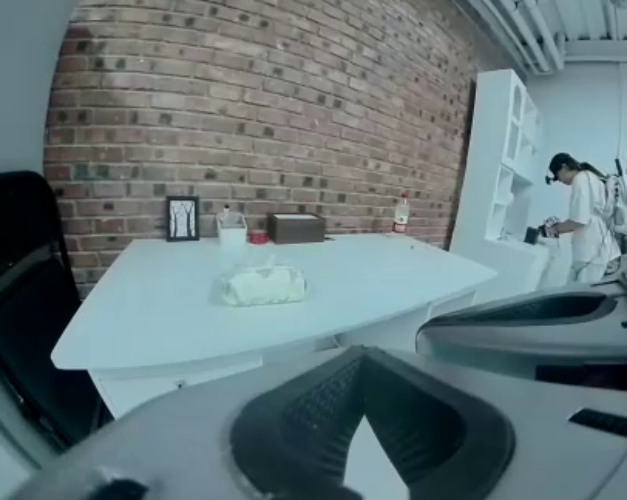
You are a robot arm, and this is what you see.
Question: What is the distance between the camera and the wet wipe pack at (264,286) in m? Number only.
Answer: 0.453

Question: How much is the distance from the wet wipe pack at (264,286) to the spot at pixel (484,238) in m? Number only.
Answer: 1.394

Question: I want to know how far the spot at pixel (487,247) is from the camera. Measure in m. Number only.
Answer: 1.204

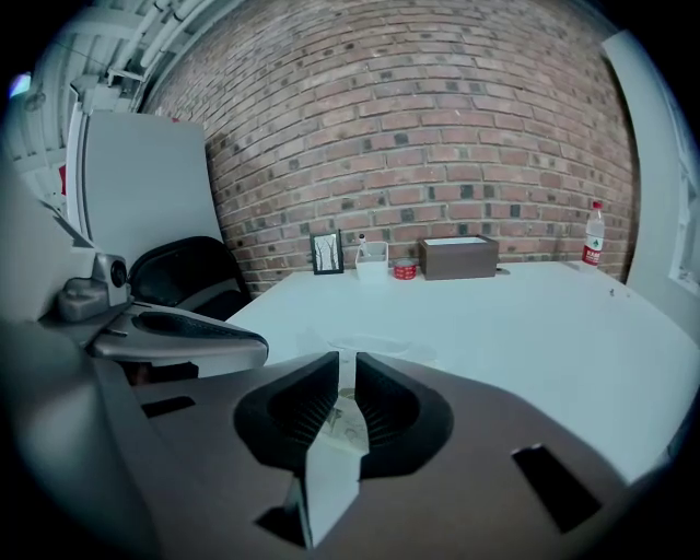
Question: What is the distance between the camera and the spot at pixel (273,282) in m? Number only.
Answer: 0.714

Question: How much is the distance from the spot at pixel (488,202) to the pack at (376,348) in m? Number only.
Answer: 0.529

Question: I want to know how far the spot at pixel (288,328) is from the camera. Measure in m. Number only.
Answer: 0.320

